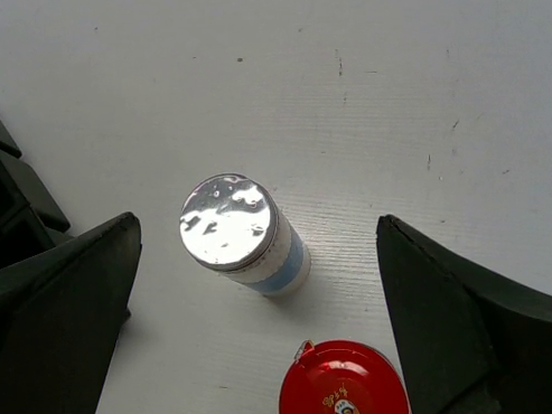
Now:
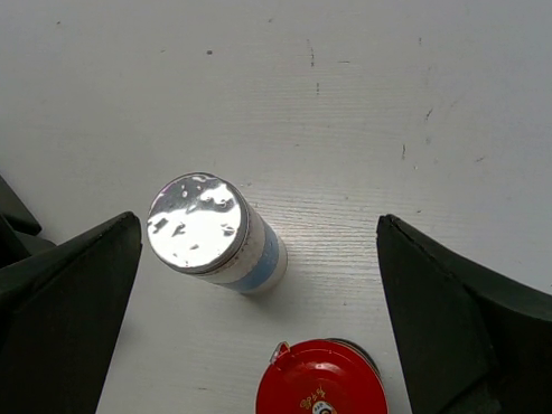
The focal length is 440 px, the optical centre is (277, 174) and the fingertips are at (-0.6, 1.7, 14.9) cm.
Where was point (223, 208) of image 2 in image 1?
[253, 208]
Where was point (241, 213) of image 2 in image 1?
[270, 214]
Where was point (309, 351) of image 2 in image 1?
[333, 351]
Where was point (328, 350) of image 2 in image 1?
[351, 350]
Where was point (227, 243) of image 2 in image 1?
[256, 242]
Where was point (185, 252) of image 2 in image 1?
[215, 249]
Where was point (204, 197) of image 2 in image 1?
[235, 197]
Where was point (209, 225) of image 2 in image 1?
[240, 224]
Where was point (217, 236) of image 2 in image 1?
[247, 235]
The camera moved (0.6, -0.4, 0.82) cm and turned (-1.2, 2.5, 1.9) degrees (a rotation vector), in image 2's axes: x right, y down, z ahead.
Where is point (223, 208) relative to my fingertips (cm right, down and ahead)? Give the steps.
Match in image 1: (253, 208)
Lens distortion: small
Without the rotation = (253, 208) rotated by (1.2, -2.5, -1.9) degrees = (235, 200)
Disparity in x = 235 - 223 = 12 px
Pixels from centre = 235 - 277 = -42 px
Depth = (focal length * move right - pixels from centre * move ahead) / disparity = (440 * 0.6 - (-42) * 0.82) / 12 = (264 - (-34.44)) / 12 = 298.44 / 12 = 24.9 cm
Right of the camera = (x - centre x) * depth / focal length = (223 - 277) * 24.9 / 440 = -3.1 cm
Down from the camera = (y - centre y) * depth / focal length = (208 - 174) * 24.9 / 440 = 1.9 cm
Offset = (right, down, depth) - fingertips = (-3.1, 1.9, 24.9) - (-0.6, 1.7, 14.9) = (-2.5, 0.2, 10.0) cm
Between the fingers? no
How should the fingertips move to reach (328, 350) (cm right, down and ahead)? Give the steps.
Match in image 1: (351, 350)
Lens distortion: small
Without the rotation = (351, 350) rotated by (1.2, -2.5, -1.9) degrees = (336, 336)
Disparity in y = 336 - 350 = -14 px
Pixels from centre = 336 - 174 = 162 px
Depth = (focal length * move down - pixels from centre * move ahead) / disparity = (440 * (-0.4) - 162 * 0.82) / (-14) = (-176 - 132.84) / (-14) = -308.84 / (-14) = 22.1 cm
Right of the camera = (x - centre x) * depth / focal length = (328 - 277) * 22.1 / 440 = 2.6 cm
Down from the camera = (y - centre y) * depth / focal length = (350 - 174) * 22.1 / 440 = 8.8 cm
Offset = (right, down, depth) - fingertips = (2.6, 8.8, 22.1) - (-0.6, 1.7, 14.9) = (3.2, 7.1, 7.2) cm
Between the fingers? no
